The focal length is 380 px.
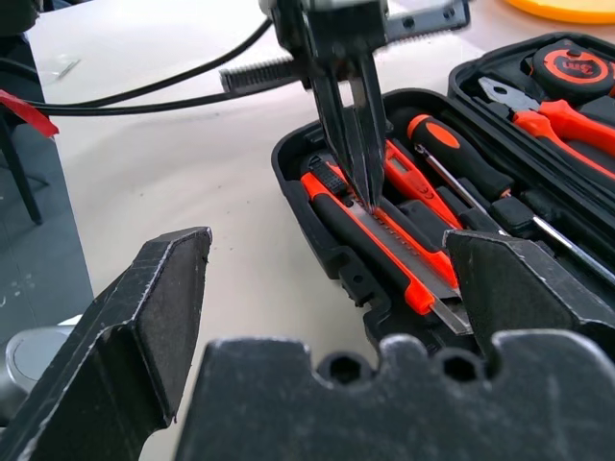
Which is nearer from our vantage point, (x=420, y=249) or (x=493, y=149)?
(x=420, y=249)

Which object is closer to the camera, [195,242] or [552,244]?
[195,242]

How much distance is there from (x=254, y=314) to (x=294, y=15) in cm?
15.6

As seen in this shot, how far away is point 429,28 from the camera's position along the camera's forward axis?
0.635 feet

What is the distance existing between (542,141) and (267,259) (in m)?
0.19

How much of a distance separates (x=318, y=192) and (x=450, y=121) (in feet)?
0.37

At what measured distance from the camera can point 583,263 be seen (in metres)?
0.20

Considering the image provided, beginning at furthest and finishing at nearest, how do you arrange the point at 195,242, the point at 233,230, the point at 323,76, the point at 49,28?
the point at 49,28, the point at 233,230, the point at 323,76, the point at 195,242

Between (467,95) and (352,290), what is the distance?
0.586 ft

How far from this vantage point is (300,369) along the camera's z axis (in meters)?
0.05

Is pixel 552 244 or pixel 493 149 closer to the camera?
pixel 552 244

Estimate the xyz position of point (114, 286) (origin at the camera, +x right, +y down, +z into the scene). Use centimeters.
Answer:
(-3.2, 1.0, 6.5)

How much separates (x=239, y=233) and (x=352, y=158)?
94 mm

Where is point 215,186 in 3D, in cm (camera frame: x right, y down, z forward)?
(-6.5, -3.0, 28.3)

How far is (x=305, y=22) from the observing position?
170mm

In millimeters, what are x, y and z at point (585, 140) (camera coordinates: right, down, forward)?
(185, -57, 249)

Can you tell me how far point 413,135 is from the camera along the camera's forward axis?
0.883 ft

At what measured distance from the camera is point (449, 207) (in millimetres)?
227

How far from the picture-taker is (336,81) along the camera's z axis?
0.19 metres

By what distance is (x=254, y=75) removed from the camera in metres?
0.20

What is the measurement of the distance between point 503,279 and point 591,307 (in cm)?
1.7

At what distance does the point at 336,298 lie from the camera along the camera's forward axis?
0.22m

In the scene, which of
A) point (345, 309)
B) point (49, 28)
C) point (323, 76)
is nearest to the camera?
point (323, 76)
